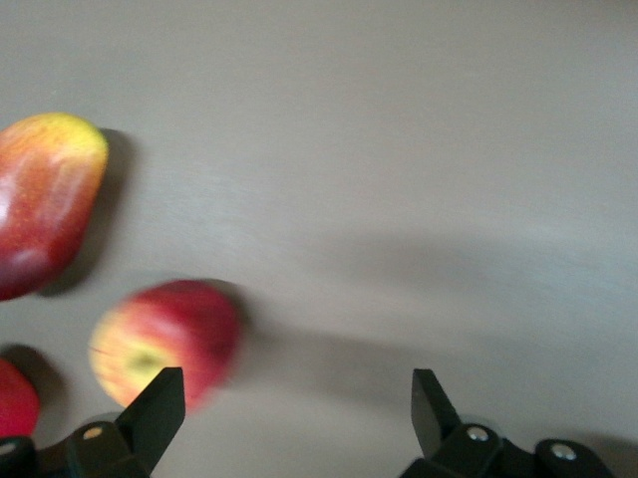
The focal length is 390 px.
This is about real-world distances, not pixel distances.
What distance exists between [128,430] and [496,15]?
0.956ft

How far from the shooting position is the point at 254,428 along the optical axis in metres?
0.252

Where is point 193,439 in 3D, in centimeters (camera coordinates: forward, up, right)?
(25.4, -13.0, -8.5)

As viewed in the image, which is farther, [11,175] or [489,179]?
[489,179]

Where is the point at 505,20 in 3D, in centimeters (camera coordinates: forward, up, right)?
(24.2, 14.1, 11.6)

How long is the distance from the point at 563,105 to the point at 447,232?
4.29 inches

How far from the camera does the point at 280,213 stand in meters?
0.250

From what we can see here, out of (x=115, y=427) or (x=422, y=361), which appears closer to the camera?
(x=115, y=427)

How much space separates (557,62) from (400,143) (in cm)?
11.1

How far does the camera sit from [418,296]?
24.7cm

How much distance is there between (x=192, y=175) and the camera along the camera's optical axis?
0.823ft

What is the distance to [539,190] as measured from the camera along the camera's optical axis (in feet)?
0.799

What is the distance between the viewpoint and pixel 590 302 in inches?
9.59

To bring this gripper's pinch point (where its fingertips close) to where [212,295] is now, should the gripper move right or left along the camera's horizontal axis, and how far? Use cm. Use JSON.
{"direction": "left", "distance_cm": 4.7}

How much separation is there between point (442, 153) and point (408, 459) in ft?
0.652

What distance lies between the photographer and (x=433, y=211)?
24.6 cm

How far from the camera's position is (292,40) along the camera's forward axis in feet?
0.811

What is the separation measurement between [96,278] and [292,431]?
6.47 inches

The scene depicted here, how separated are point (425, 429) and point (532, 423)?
0.163 meters

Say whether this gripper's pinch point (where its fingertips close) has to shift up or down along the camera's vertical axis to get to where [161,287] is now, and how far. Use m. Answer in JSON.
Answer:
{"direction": "up", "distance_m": 0.039}

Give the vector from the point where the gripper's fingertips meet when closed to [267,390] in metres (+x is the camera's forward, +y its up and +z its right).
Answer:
(0.087, -0.034, -0.025)

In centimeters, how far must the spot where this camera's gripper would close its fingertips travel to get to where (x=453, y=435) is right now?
7.5

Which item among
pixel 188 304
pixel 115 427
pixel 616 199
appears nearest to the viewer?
pixel 115 427

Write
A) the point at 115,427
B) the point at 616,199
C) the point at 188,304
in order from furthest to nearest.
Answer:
the point at 616,199
the point at 188,304
the point at 115,427

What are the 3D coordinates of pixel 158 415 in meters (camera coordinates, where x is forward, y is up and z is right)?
(0.128, -0.057, -0.055)

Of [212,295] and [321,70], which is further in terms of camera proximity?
[321,70]

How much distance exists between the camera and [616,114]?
241 mm
